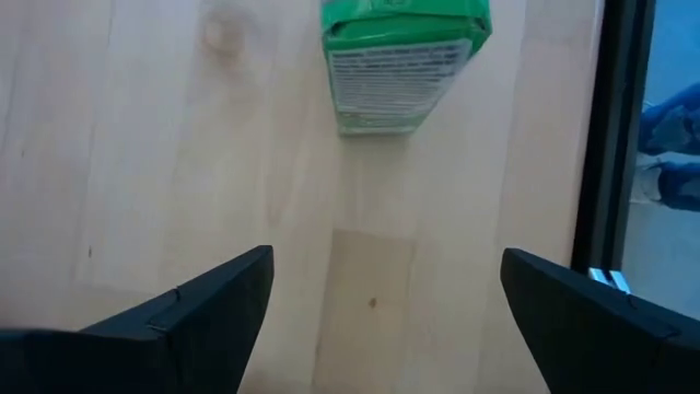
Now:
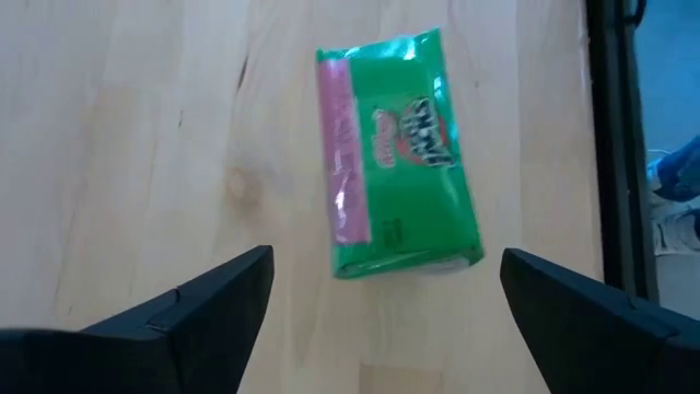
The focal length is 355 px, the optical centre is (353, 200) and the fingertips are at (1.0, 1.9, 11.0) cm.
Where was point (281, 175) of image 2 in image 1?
[265, 24]
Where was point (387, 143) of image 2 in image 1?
out of view
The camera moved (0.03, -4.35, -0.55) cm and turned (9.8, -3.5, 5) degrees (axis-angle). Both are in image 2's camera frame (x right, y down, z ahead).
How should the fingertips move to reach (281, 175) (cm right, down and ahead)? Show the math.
Same point in image 1: (265, 24)
Lens distortion: small
Corrected for the turn = (265, 24) rotated by (-9.8, 3.5, -5) degrees = (281, 103)
Shift in y = 103 - 175 = -72 px
Pixels from centre = 103 - 200 = -97 px
Depth = (focal length * move down - pixels from centre * move ahead) / shift = (355 * (-4.35) - (-97) * (-0.55)) / (-72) = (-1544.25 - 53.35) / (-72) = -1597.6 / (-72) = 22.2 cm
Right of the camera = (x - centre x) * depth / focal length = (281 - 353) * 22.2 / 355 = -4.5 cm
Down from the camera = (y - centre y) * depth / focal length = (175 - 200) * 22.2 / 355 = -1.6 cm
From the fingertips = (right, down, depth) - fingertips = (-4.5, -1.6, 22.2) - (1.0, 1.9, 11.0) = (-5.5, -3.5, 11.2) cm
Would the fingertips close on that exact spot? no
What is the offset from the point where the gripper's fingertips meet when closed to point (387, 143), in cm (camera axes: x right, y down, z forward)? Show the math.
Same point in image 1: out of view, so can't triangulate
Depth by eye ≈ 9.6 cm
Right of the camera = (x - centre x) * depth / focal length = (387 - 353) * 9.6 / 355 = 0.9 cm
Down from the camera = (y - centre y) * depth / focal length = (143 - 200) * 9.6 / 355 = -1.5 cm
From the fingertips = (right, down, depth) - fingertips = (0.9, -1.5, 9.6) - (1.0, 1.9, 11.0) = (-0.1, -3.4, -1.4) cm
Would the fingertips close on that exact spot? no
